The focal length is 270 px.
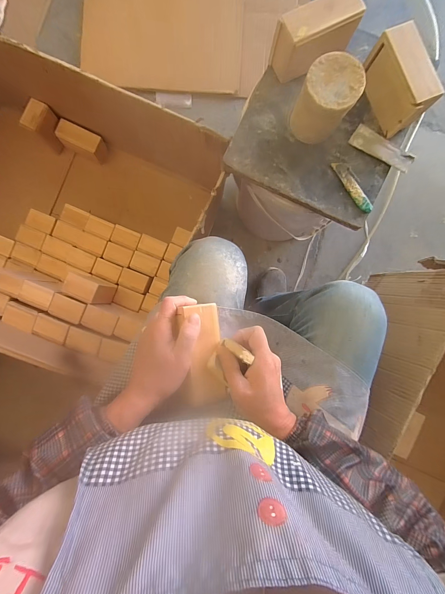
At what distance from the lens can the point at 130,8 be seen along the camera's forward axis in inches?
32.87

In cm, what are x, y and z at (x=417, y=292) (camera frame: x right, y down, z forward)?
(40.8, -0.7, 59.3)

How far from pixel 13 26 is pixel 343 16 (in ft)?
3.240

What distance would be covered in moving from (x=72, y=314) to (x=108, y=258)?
0.198 meters

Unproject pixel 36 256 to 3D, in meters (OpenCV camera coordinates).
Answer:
(-0.521, -0.112, 0.717)

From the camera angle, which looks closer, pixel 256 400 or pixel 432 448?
pixel 256 400

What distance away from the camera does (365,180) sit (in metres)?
0.492

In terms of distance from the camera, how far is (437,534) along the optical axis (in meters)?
0.264

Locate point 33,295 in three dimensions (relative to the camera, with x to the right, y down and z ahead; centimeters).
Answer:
(-43.4, -0.1, 58.6)

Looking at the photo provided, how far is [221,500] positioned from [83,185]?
3.023ft

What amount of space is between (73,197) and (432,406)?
53.04 inches

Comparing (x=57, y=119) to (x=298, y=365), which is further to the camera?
(x=57, y=119)

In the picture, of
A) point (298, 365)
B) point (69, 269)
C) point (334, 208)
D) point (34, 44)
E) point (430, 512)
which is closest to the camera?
point (430, 512)

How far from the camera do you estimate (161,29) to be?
850mm

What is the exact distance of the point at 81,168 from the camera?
0.818m

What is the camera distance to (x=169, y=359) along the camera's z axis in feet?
1.019

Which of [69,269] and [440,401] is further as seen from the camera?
[440,401]

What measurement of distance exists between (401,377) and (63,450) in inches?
22.60

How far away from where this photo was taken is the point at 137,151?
32.51 inches

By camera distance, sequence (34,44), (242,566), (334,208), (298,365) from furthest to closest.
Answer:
(34,44), (334,208), (298,365), (242,566)

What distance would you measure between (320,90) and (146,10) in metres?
0.834

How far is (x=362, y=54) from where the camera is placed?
1.633ft

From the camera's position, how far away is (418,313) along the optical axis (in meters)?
0.562
